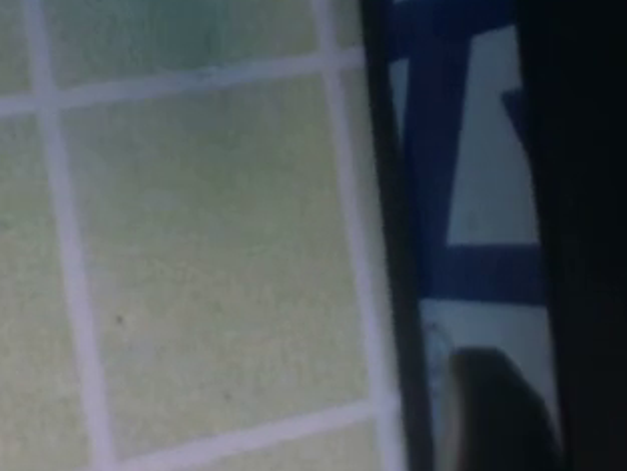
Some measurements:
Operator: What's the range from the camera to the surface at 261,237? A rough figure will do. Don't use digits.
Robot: Sixteen centimetres
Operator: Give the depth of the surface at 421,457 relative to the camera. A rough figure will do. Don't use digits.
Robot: Seventeen centimetres
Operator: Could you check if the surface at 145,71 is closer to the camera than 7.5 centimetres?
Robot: Nope
